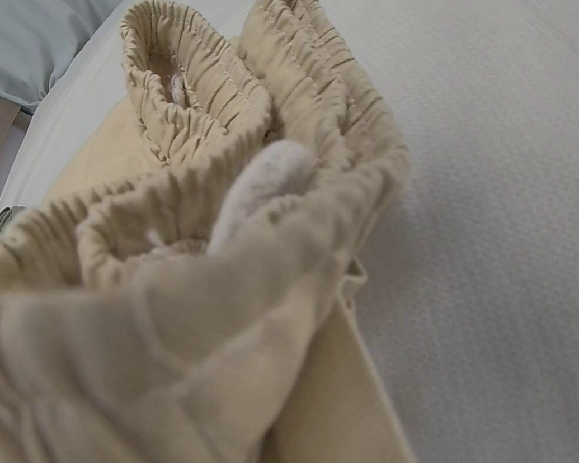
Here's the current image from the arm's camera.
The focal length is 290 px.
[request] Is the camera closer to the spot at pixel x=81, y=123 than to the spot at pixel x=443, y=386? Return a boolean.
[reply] False
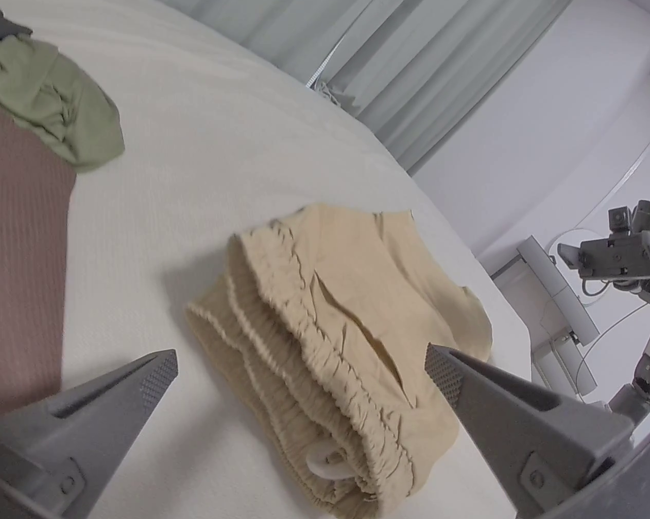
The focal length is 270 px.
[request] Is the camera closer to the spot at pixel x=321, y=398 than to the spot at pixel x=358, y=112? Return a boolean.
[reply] True
